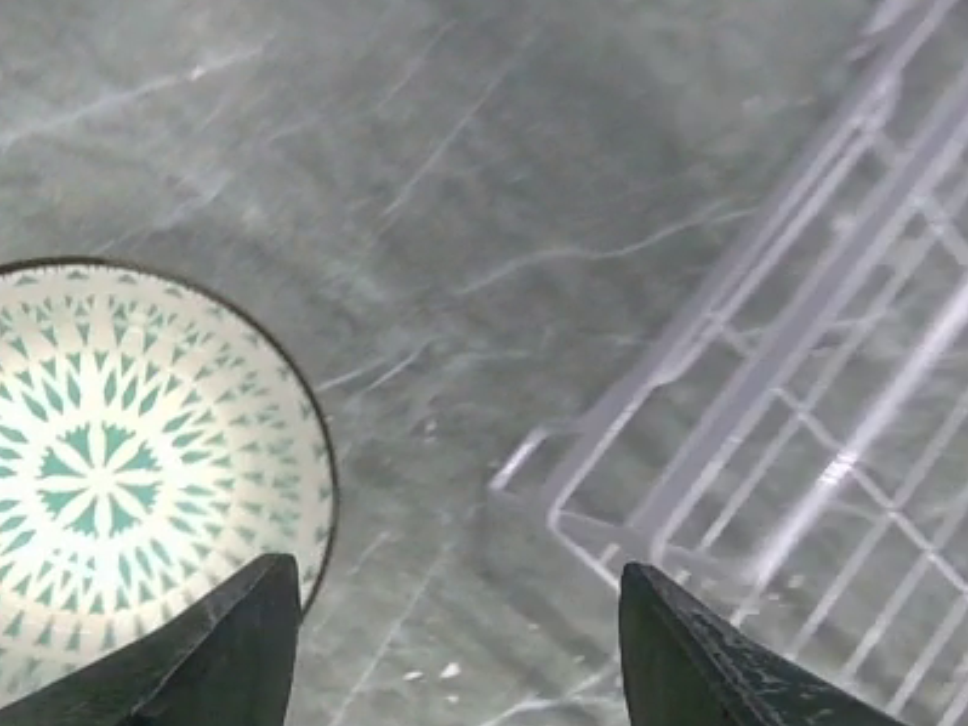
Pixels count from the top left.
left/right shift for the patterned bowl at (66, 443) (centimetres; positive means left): 11.3
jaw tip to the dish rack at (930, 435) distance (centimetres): 30.6
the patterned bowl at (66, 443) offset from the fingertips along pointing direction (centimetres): 8.9
